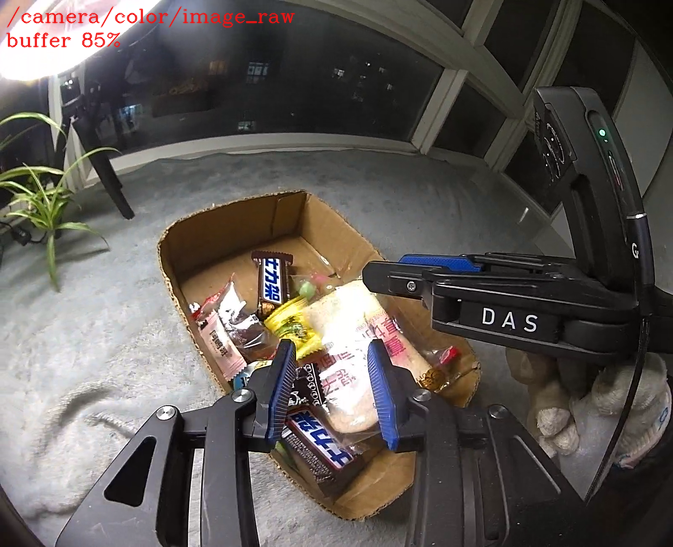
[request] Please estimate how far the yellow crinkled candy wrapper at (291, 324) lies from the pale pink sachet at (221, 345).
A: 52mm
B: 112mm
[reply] A
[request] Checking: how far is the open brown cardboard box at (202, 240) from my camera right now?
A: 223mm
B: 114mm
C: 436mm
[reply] A
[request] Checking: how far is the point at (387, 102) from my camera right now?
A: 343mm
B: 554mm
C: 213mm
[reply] B
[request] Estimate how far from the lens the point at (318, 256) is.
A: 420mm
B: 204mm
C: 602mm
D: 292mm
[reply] D
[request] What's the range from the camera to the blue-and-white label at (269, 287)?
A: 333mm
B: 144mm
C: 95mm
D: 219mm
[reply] D
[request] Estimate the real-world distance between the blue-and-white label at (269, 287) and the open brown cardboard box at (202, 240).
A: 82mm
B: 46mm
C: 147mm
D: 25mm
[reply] A
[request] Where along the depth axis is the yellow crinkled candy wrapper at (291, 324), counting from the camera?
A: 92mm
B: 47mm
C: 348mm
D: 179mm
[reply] D
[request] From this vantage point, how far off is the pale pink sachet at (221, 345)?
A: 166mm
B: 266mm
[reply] A
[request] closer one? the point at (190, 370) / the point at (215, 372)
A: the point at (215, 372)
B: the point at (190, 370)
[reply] A
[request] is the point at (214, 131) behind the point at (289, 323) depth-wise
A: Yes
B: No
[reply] A
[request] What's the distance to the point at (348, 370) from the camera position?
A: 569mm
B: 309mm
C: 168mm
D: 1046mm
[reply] C
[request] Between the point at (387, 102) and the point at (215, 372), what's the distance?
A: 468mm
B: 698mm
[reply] B
